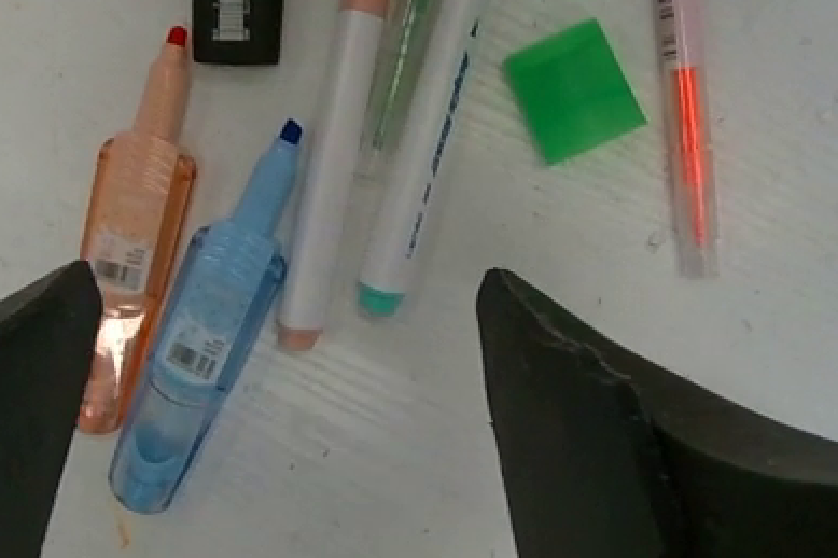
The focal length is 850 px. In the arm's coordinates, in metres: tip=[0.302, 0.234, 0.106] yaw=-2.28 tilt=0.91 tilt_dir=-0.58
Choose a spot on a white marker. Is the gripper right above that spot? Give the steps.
White marker: at (395, 242)
Spot straight below the gripper: (352, 260)
Gap right in the image: about 0.012 m
Gap up in the image: about 0.005 m
Image right, in the arm's axes = (cos(yaw), sin(yaw)) = (cos(-2.28), sin(-2.28)) = (-0.651, -0.759)
Image up, in the arm's axes = (-sin(yaw), cos(yaw)) = (0.759, -0.651)
Move = gap right * image right + gap up * image up = 0.012 * (-0.651, -0.759) + 0.005 * (0.759, -0.651) = (-0.004, -0.012) m
Target = tip + move = (0.302, 0.234) + (-0.004, -0.012) = (0.298, 0.222) m
Distance to move = sqrt((-0.004)^2 + (-0.012)^2) = 0.013 m
Lined up (within 0.02 m)? 0.013 < 0.02, so yes
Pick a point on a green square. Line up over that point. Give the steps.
Green square: at (567, 80)
Spot straight below the gripper: (352, 260)
Gap right in the image: about 0.057 m
Gap up in the image: about 0.047 m
Image right, in the arm's axes = (cos(yaw), sin(yaw)) = (cos(-2.28), sin(-2.28)) = (-0.651, -0.759)
Image up, in the arm's axes = (-sin(yaw), cos(yaw)) = (0.759, -0.651)
Move = gap right * image right + gap up * image up = 0.057 * (-0.651, -0.759) + 0.047 * (0.759, -0.651) = (-0.001, -0.074) m
Target = tip + move = (0.302, 0.234) + (-0.001, -0.074) = (0.301, 0.160) m
Distance to move = sqrt((-0.001)^2 + (-0.074)^2) = 0.074 m
Lined up before the move (within 0.02 m)? 0.074 >= 0.02, so no
